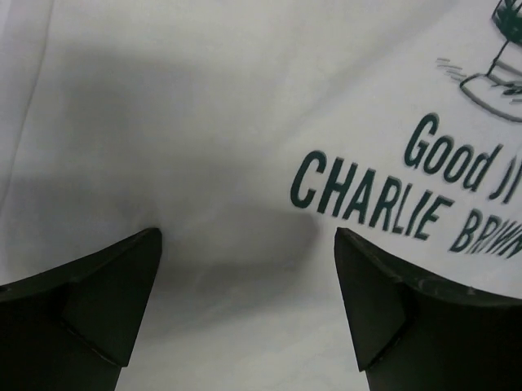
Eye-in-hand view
The TCP must translate sideways to align with the white tee at 247,128, by 0.2cm to the right.
